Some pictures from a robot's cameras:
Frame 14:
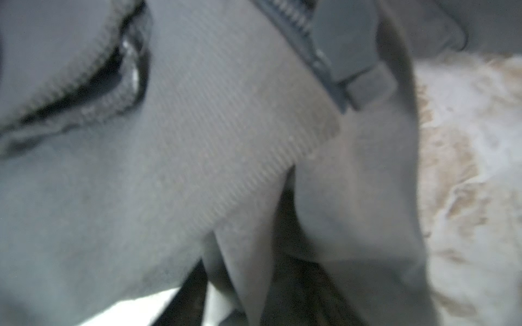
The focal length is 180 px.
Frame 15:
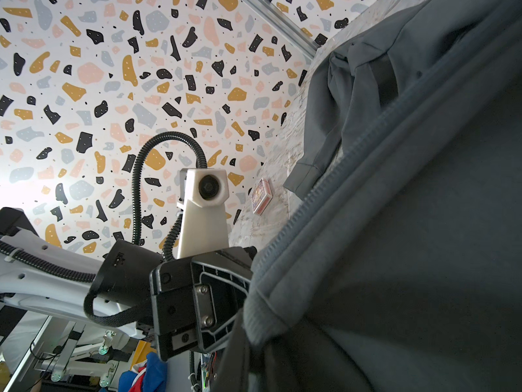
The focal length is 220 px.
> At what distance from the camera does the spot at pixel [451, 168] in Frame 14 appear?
10.3 centimetres
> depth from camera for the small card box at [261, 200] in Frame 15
52.5 centimetres
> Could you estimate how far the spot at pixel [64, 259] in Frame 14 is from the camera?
6.3 centimetres
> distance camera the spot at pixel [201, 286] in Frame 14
6.2 centimetres
